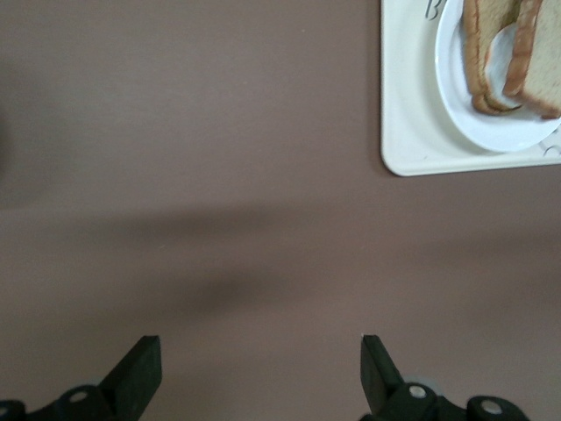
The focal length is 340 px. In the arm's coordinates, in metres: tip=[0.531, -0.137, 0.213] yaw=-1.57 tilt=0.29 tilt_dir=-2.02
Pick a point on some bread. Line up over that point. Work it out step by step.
Bread: pixel (532, 85)
Where the gripper would land: (221, 231)
Gap right in the picture ≈ 0.355 m
Gap up in the picture ≈ 0.154 m
Picture right, in the arm's axes = (cos(yaw), sin(yaw)) = (cos(-1.57), sin(-1.57)) = (0.001, -1.000)
Picture up, in the arm's axes = (-sin(yaw), cos(yaw)) = (1.000, 0.001)
Move = gap right · picture right + gap up · picture up = 0.355 · (0.001, -1.000) + 0.154 · (1.000, 0.001) = (0.154, -0.355) m
Target = tip + move = (0.531, -0.137) + (0.154, -0.355) = (0.685, -0.492) m
Distance to move = √(0.154² + (-0.355)²) = 0.387 m
Lined up to begin with (within 0.02 m)? 0.387 ≥ 0.02, so no
